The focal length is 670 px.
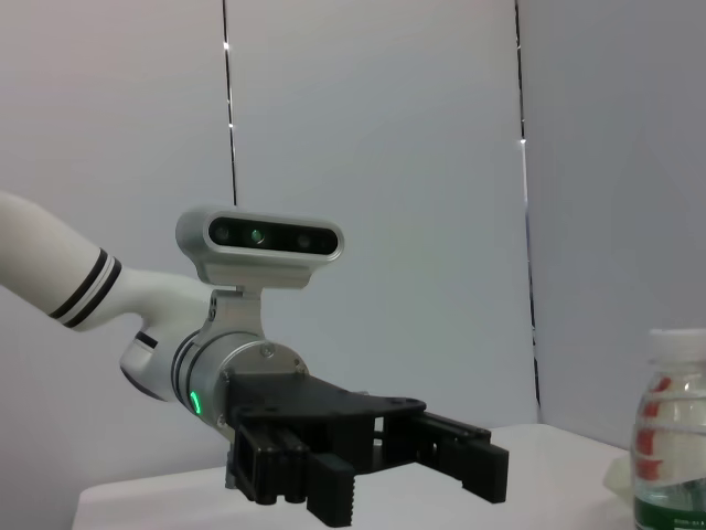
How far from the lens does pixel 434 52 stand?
3.029 feet

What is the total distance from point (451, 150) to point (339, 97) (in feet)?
0.565

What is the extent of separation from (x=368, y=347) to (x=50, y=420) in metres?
0.394

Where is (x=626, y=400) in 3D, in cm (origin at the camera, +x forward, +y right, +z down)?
(79.5, 31.3, 15.8)

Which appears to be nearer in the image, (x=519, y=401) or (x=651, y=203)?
(x=651, y=203)

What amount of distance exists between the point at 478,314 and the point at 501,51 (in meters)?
0.373

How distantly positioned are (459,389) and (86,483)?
485mm

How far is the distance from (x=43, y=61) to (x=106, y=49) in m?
0.072

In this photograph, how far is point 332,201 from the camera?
0.883m

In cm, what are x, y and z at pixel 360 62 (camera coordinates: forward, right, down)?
(89.5, 0.0, -27.2)

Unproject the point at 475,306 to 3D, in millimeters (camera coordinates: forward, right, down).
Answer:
(936, 162, 56)

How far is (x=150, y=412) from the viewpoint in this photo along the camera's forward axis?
81.9 cm

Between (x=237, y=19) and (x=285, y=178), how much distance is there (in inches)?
8.16

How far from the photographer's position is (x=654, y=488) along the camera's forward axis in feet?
1.261

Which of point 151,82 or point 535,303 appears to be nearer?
point 151,82

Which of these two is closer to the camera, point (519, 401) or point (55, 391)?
point (55, 391)

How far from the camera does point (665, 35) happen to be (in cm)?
71.1

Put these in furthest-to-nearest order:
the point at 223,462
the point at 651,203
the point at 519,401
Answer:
the point at 519,401 → the point at 223,462 → the point at 651,203

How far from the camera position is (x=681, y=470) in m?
0.374

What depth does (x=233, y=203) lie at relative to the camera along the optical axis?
2.789 ft

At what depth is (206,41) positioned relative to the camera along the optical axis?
0.842m

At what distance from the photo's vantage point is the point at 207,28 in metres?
0.842

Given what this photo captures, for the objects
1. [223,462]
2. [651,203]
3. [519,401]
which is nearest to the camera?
[651,203]
